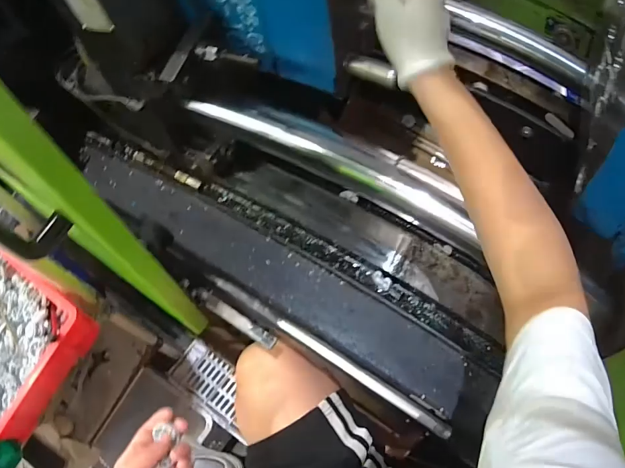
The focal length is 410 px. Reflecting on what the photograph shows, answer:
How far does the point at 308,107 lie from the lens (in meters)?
0.80

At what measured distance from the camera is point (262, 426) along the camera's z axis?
18.77 inches

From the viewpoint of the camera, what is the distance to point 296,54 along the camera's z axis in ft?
1.55

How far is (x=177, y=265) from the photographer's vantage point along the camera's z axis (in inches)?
19.06

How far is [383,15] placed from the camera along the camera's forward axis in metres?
0.29

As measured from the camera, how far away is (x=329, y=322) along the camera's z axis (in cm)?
54.5

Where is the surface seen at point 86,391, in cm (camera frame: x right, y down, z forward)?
(-47.2, 34.5, 73.3)

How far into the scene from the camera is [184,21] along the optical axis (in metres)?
0.44

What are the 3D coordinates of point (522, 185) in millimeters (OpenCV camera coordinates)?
(171, -41, 293)

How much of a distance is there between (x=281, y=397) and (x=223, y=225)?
0.27 meters

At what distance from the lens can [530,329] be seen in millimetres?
280

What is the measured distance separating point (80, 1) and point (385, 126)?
24.12 inches

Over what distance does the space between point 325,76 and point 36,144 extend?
36.3 centimetres

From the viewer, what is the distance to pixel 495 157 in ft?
0.97

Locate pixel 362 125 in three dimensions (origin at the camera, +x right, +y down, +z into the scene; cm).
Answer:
(11.1, -21.9, 81.9)
